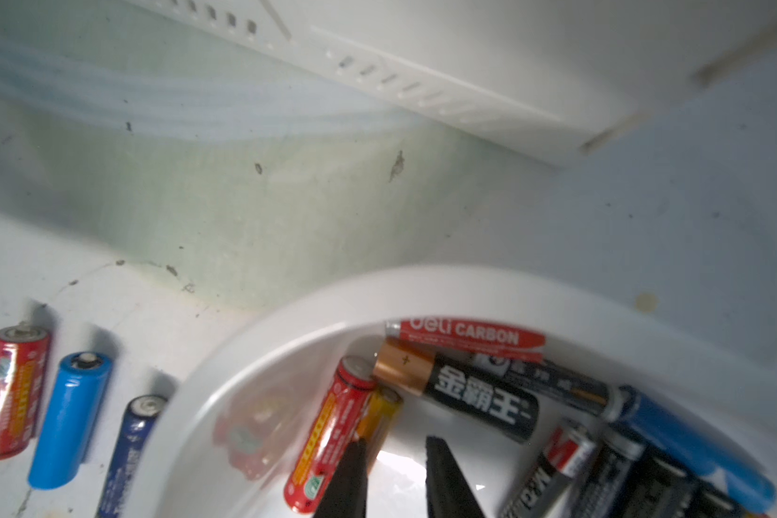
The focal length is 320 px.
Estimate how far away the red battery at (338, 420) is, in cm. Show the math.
Actual span ~ 5.1 cm
Edge pixels: (298, 512), (365, 359)
Span in the image = sqrt((365 - 298)**2 + (512 - 359)**2) = 167 px
Depth = focal length * actual span / span in the image = 320 * 5.1 / 167 = 9.8 cm
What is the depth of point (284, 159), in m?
0.110
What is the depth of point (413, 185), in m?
0.104
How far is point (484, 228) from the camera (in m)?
0.102
